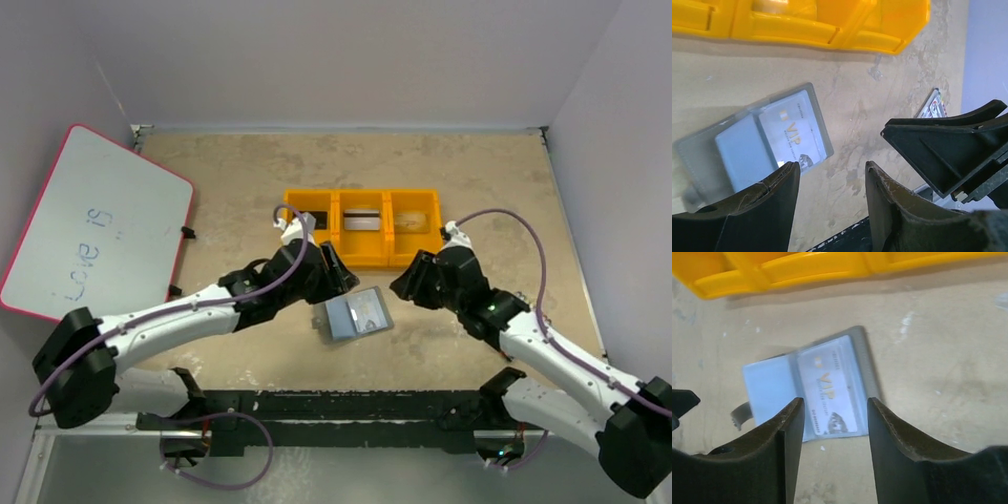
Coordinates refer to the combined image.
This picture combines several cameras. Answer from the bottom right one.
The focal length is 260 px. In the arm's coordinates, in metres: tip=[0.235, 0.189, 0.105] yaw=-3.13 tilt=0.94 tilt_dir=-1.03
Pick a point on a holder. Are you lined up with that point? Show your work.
Holder: at (834, 402)
Going straight down, the gripper lands at: (896, 382)
Gap right in the picture: about -0.058 m
Gap up in the picture: about -0.023 m
Picture right, in the arm's axes = (cos(yaw), sin(yaw)) = (cos(-3.13), sin(-3.13)) = (-1.000, -0.012)
Picture up, in the arm's axes = (-sin(yaw), cos(yaw)) = (0.012, -1.000)
Move = gap right * picture right + gap up * picture up = -0.058 * (-1.000, -0.012) + (-0.023) * (0.012, -1.000) = (0.058, 0.024) m
New position = tip + move = (0.235, 0.189) + (0.058, 0.024) = (0.293, 0.213) m
Length of the move = sqrt(0.058^2 + 0.024^2) = 0.063 m
Lined up (within 0.02 m)? 0.063 >= 0.02, so no
